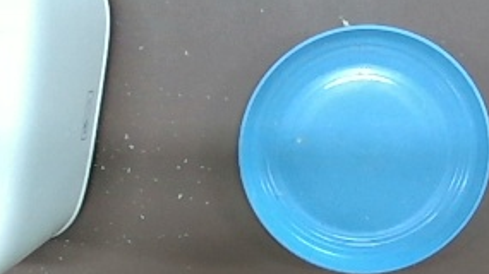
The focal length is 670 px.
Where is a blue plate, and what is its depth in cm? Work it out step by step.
Location: (366, 144)
Edge pixels: (365, 26), (365, 273)
Span in pixels = 273 - 26 = 247 px
Physical span ≈ 19.7 cm
Distance = focal length · physical span / span in pixels = 670 · 19.7 / 247 = 53.4 cm
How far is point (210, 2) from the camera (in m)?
0.522
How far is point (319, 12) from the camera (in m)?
0.524
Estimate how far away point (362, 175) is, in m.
0.541
